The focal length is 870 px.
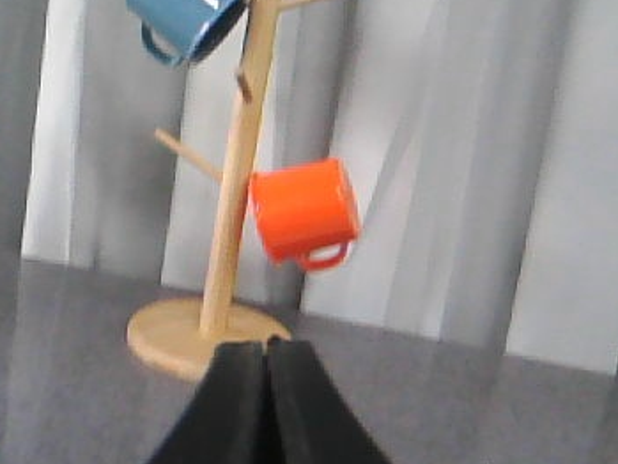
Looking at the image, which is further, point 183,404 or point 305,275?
point 305,275

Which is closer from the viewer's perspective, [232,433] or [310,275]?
[232,433]

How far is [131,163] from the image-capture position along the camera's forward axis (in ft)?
2.696

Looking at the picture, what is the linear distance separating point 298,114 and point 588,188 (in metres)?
0.248

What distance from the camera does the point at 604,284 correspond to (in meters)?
0.747

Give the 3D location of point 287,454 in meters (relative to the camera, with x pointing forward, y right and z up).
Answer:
(0.086, -0.002, -0.022)

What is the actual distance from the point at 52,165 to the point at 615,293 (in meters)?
0.503

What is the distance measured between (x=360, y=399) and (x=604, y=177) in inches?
10.62

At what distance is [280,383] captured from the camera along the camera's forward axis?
10.0 centimetres

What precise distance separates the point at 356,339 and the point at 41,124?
340 mm

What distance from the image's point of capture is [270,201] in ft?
2.066

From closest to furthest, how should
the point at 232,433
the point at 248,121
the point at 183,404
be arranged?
the point at 232,433 → the point at 183,404 → the point at 248,121

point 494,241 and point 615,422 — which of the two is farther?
point 494,241

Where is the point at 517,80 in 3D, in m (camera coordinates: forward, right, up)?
(0.733, 0.173, 0.126)

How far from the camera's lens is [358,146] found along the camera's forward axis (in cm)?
74.6

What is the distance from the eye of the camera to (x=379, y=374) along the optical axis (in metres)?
0.693

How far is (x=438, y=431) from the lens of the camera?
0.627m

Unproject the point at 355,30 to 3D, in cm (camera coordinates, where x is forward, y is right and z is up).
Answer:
(73.1, 3.9, 16.9)

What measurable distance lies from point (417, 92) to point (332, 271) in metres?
0.176

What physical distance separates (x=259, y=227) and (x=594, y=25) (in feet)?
1.019

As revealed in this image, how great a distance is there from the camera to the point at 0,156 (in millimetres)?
818

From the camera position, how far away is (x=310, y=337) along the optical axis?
0.737 metres

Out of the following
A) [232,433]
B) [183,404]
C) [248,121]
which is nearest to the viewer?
[232,433]
